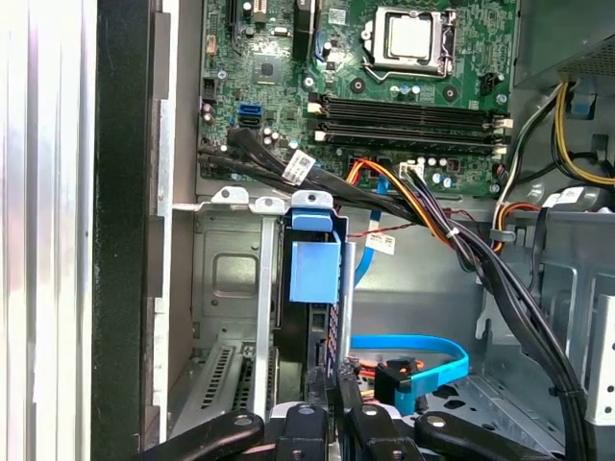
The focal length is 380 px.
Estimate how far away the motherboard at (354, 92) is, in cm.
29.9
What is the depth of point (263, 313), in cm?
16.5
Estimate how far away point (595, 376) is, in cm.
17.3
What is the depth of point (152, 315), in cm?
14.8
